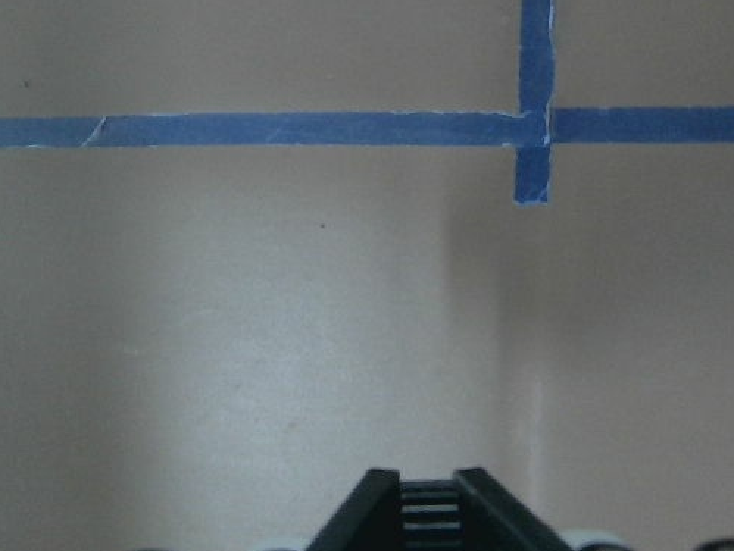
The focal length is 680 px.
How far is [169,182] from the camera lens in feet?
0.726

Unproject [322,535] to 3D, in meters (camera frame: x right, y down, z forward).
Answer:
(-0.008, 0.045, 0.119)

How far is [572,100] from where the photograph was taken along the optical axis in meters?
0.193

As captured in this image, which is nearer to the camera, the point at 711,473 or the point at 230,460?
the point at 711,473

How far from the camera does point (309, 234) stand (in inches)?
8.47

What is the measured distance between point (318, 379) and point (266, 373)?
0.057ft

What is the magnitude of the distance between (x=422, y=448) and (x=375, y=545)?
0.098 m

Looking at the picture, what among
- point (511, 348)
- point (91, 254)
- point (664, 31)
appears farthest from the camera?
point (91, 254)

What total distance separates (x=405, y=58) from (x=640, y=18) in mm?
66

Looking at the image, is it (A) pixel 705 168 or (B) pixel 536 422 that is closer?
(A) pixel 705 168

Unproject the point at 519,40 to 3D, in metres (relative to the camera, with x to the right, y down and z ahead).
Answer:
(0.044, -0.067, 0.193)

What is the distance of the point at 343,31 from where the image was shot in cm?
20.2

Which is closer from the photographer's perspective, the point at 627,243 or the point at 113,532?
the point at 627,243

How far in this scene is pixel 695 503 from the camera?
20.6cm

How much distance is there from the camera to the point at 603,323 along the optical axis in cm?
20.2

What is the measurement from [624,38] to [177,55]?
134 millimetres

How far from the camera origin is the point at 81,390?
24.1 cm

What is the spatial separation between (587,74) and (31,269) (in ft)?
0.628

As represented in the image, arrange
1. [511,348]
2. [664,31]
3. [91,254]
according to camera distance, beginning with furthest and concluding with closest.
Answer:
[91,254] > [511,348] > [664,31]

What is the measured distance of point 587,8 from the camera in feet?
0.617

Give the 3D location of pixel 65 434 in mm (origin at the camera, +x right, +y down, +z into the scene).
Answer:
(-107, 56, 245)

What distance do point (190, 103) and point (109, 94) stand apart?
2.8 cm

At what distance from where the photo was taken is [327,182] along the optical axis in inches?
8.31
